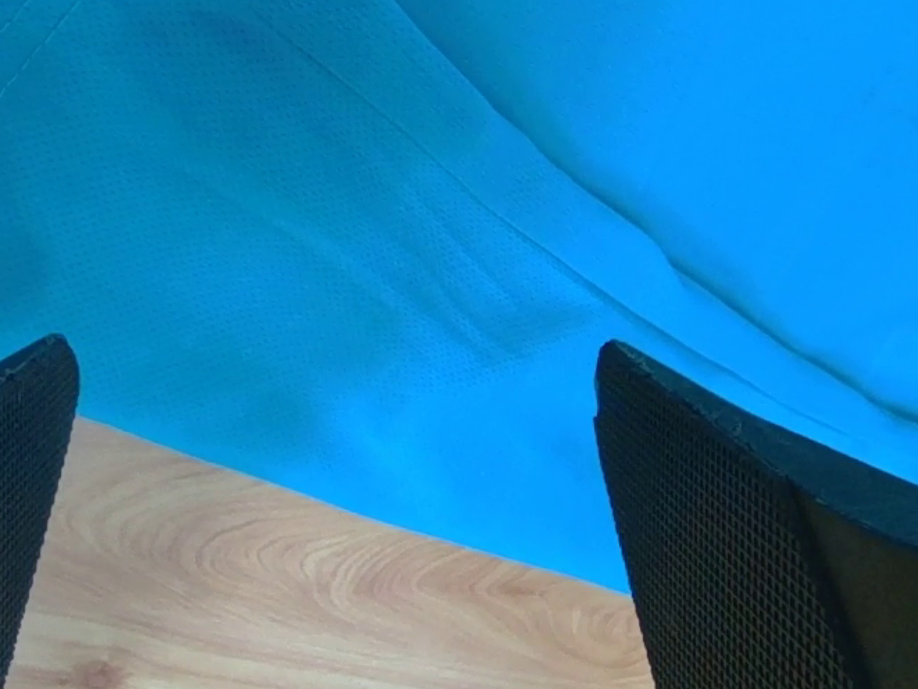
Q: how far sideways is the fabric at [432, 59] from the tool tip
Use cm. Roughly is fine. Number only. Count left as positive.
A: -2
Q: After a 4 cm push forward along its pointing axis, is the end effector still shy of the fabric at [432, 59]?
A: yes
